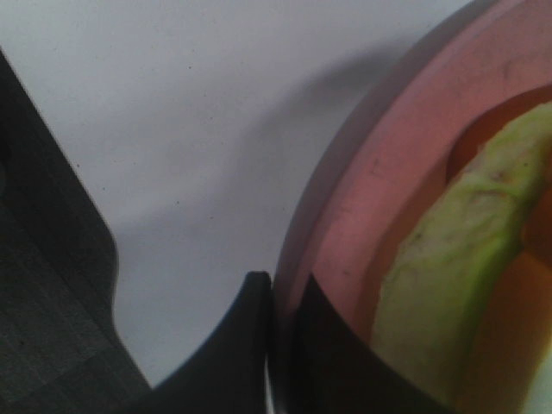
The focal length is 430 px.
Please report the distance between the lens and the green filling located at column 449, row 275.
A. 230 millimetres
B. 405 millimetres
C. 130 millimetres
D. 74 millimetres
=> C
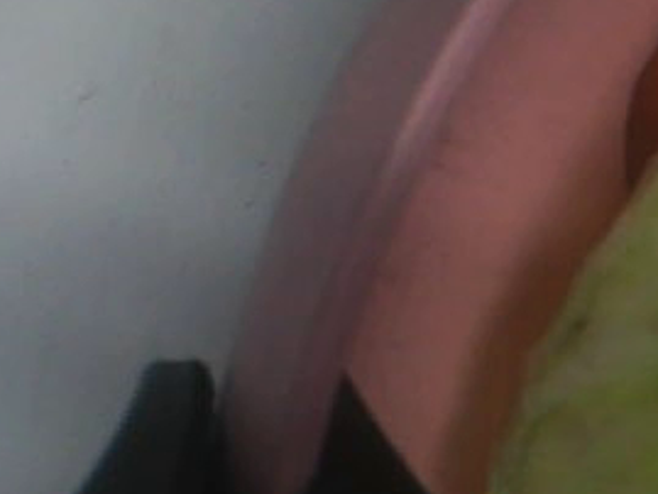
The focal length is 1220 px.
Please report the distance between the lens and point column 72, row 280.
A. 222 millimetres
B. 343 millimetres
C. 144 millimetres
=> A
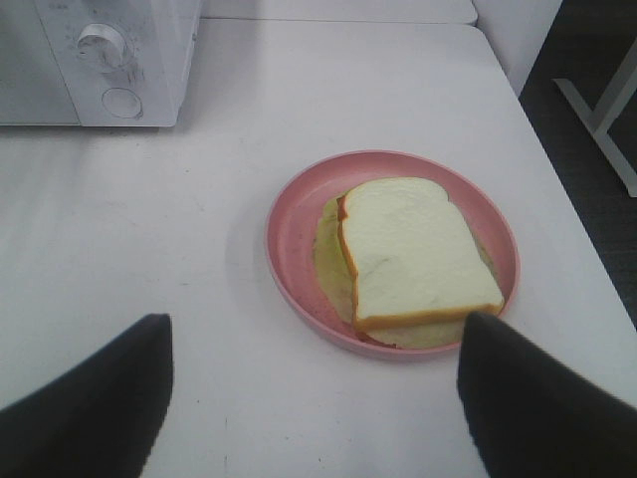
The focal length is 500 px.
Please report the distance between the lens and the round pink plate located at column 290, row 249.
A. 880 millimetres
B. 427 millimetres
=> B
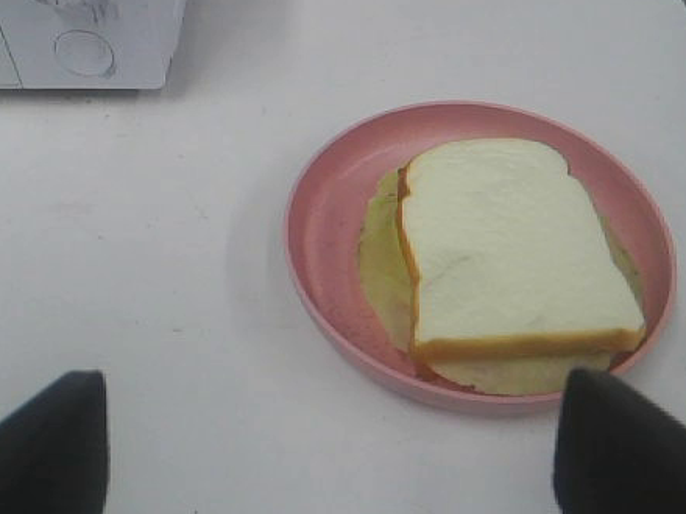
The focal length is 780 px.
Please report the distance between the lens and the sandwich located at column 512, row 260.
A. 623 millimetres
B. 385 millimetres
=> B
